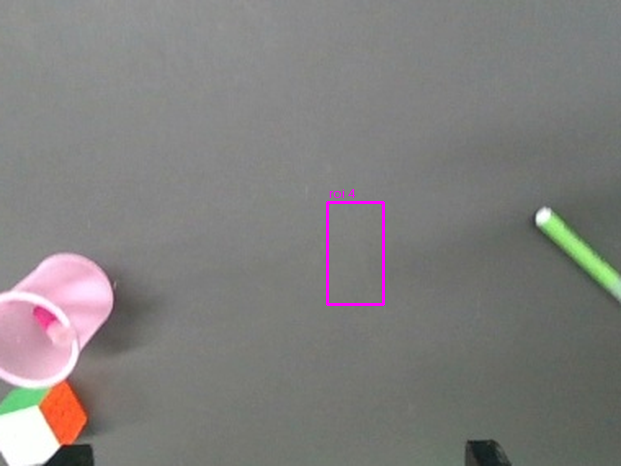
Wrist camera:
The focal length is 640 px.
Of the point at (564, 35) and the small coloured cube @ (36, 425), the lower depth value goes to the point at (564, 35).
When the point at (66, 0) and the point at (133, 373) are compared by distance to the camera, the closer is the point at (66, 0).
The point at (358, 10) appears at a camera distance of 52.3 cm.
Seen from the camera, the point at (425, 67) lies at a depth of 53.4 cm.
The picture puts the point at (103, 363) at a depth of 65.5 cm.
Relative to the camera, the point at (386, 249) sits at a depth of 59.1 cm.
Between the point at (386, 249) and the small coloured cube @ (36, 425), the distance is 37.7 cm.
